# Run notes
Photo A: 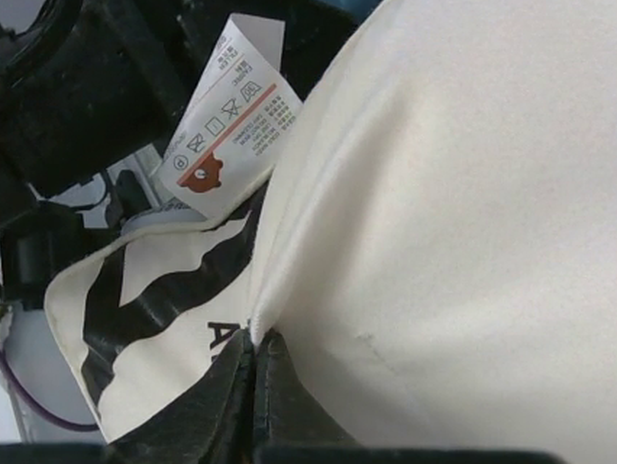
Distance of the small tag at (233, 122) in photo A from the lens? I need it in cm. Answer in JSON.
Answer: {"result_cm": 18.1}
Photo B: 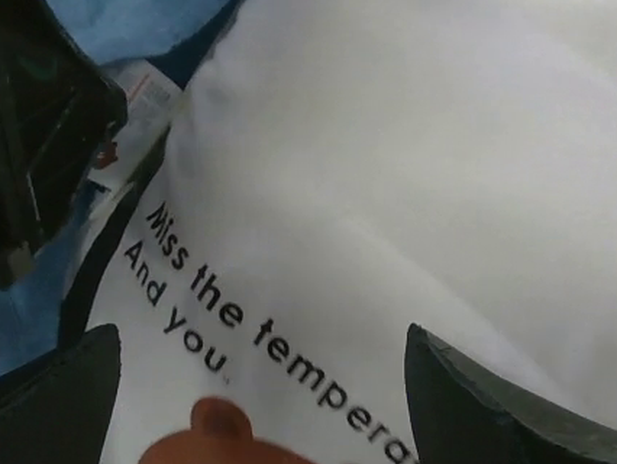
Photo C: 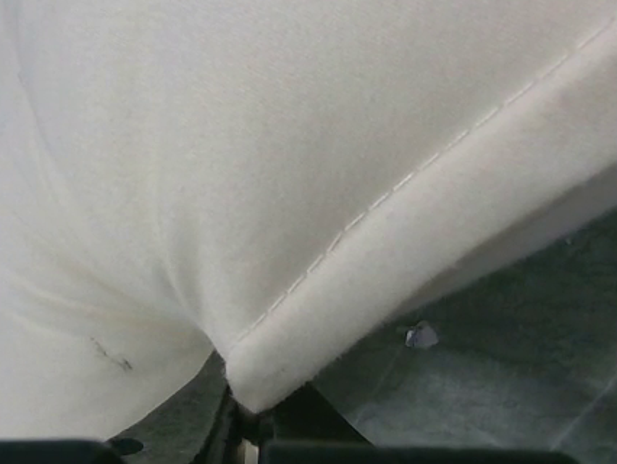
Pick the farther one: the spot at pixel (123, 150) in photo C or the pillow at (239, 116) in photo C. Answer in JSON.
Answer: {"result": "spot at pixel (123, 150) in photo C"}
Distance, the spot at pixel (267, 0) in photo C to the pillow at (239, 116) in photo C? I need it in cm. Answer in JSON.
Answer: {"result_cm": 2.0}
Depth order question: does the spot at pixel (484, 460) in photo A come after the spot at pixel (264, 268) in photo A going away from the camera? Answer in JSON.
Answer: {"result": false}
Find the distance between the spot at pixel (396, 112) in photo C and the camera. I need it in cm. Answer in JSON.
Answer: {"result_cm": 9.1}
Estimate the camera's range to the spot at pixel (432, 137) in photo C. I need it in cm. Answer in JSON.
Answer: {"result_cm": 8.9}
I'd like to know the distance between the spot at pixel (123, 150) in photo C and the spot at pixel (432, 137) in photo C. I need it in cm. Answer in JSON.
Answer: {"result_cm": 6.9}
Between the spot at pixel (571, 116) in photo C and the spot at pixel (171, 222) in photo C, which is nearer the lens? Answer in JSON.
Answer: {"result": "spot at pixel (571, 116) in photo C"}
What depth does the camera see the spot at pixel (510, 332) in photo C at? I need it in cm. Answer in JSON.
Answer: {"result_cm": 16.3}
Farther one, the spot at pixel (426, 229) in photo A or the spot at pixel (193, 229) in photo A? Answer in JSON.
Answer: {"result": "spot at pixel (193, 229) in photo A"}
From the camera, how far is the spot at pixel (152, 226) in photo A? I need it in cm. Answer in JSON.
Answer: {"result_cm": 18.7}
